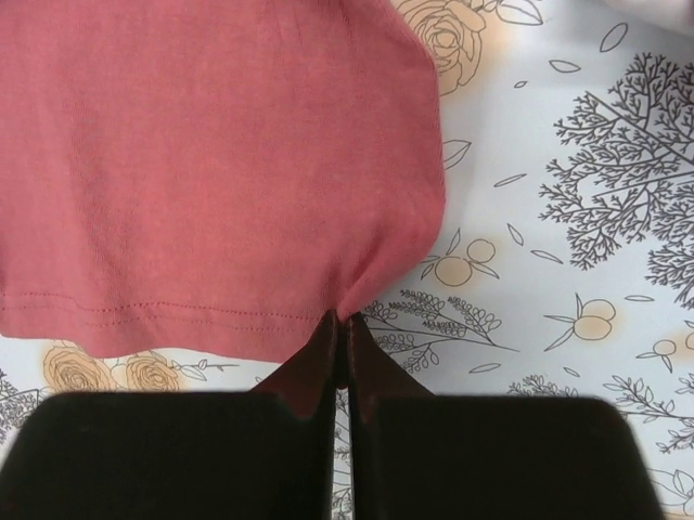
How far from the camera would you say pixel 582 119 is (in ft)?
0.374

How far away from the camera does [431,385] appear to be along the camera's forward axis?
15.7 cm

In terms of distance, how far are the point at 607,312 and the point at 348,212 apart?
3.43 inches

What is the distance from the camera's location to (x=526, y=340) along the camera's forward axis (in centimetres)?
14.2

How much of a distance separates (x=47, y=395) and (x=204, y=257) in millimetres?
130

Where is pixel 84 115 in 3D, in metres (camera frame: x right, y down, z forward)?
(-0.088, -0.050, 0.141)

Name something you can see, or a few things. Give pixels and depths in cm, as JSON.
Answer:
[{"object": "shirt", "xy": [218, 173], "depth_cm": 14.0}]

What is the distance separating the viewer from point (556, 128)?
116 mm

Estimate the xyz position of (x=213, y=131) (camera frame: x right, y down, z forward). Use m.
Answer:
(-0.043, -0.042, 0.135)

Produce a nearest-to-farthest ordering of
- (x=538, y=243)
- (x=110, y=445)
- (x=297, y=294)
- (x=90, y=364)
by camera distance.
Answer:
(x=110, y=445) < (x=538, y=243) < (x=297, y=294) < (x=90, y=364)

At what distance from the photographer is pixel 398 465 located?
31 mm

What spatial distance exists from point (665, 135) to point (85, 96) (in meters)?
0.174

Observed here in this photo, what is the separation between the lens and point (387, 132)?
0.409ft

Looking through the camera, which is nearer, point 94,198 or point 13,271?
point 94,198

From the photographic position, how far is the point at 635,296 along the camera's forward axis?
129 millimetres

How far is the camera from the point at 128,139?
0.142m

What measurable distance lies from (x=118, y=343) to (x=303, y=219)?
0.315 ft

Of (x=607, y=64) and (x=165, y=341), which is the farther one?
(x=165, y=341)
